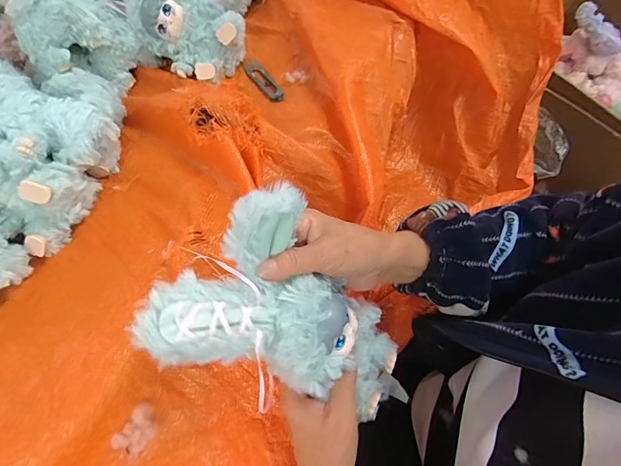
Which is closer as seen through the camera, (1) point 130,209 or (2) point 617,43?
(1) point 130,209

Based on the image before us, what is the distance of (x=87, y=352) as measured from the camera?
34.1 centimetres

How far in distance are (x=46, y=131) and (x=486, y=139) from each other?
0.60m

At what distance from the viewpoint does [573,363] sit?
235mm

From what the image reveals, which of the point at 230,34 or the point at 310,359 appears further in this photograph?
the point at 230,34

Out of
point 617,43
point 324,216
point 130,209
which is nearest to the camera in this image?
point 324,216

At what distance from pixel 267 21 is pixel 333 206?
0.33 m

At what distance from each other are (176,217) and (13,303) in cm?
17.8

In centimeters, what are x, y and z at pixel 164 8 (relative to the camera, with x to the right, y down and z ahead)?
(-18.4, -28.4, 46.4)

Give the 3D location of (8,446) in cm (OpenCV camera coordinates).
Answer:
(-25.1, 17.8, 30.5)

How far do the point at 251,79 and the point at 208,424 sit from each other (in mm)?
427

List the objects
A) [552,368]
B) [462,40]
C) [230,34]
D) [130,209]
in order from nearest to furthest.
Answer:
[552,368]
[130,209]
[230,34]
[462,40]

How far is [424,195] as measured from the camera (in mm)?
606

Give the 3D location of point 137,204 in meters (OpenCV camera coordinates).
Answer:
(-0.195, -0.032, 0.414)

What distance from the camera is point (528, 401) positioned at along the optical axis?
0.27m

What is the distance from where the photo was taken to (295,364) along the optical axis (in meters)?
0.26

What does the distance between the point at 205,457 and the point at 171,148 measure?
339 millimetres

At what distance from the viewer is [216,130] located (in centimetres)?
39.9

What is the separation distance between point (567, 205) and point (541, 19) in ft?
1.40

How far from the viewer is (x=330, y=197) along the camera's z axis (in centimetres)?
44.5

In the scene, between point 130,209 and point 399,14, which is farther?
point 399,14

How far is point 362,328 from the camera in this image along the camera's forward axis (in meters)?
0.34

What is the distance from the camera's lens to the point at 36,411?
1.046 ft
